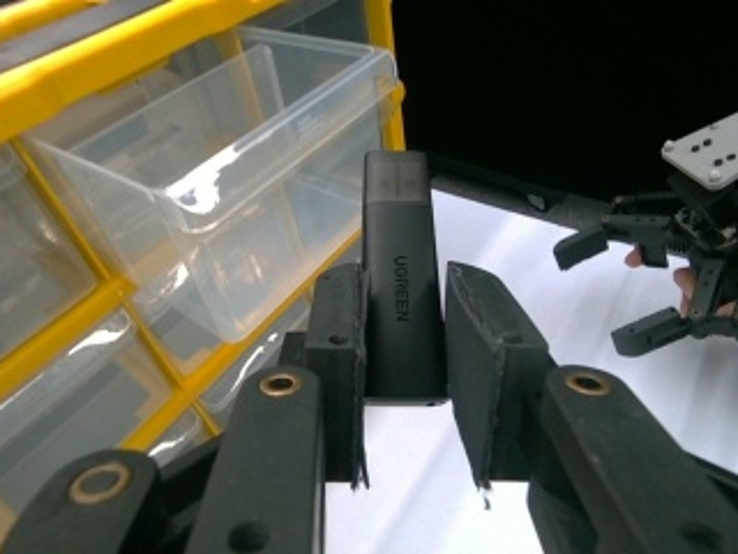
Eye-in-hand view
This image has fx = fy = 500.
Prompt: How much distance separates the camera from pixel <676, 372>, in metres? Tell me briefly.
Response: The camera is separated from pixel <676, 372> by 0.410 metres.

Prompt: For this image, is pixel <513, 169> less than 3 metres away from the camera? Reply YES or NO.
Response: YES

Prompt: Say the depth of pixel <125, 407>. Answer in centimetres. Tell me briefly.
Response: The z-distance from the camera to pixel <125, 407> is 28.0 centimetres.

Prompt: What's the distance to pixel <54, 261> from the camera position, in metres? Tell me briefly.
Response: Relative to the camera, pixel <54, 261> sits at a depth of 0.220 metres.

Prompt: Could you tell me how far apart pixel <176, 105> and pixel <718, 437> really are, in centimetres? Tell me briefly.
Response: As the crow flies, pixel <176, 105> to pixel <718, 437> is 41.7 centimetres.

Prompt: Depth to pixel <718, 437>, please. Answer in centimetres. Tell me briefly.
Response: Measured from the camera, pixel <718, 437> is 36.9 centimetres away.

